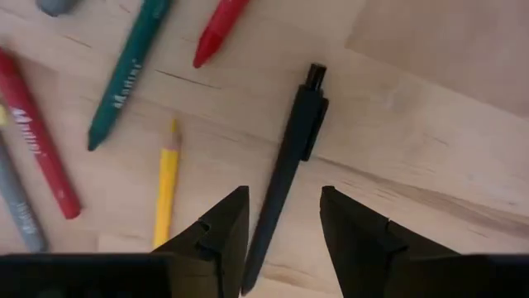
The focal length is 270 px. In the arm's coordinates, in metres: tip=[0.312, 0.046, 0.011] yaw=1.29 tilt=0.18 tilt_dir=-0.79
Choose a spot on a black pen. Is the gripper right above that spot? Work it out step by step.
Black pen: pixel (284, 169)
Where the gripper would land: (288, 174)
Offset right in the image ≈ -0.002 m
Offset up in the image ≈ 0.003 m
Image right, in the arm's axes = (cos(yaw), sin(yaw)) = (cos(1.29), sin(1.29)) = (0.277, 0.961)
Image up, in the arm's axes = (-sin(yaw), cos(yaw)) = (-0.961, 0.277)
Move = offset right · image right + offset up · image up = -0.002 · (0.277, 0.961) + 0.003 · (-0.961, 0.277) = (-0.003, -0.001) m
Target = tip + move = (0.312, 0.046) + (-0.003, -0.001) = (0.309, 0.045) m
Distance to move = √((-0.003)² + (-0.001)²) = 0.003 m
Lined up (within 0.02 m)? 0.003 < 0.02, so yes
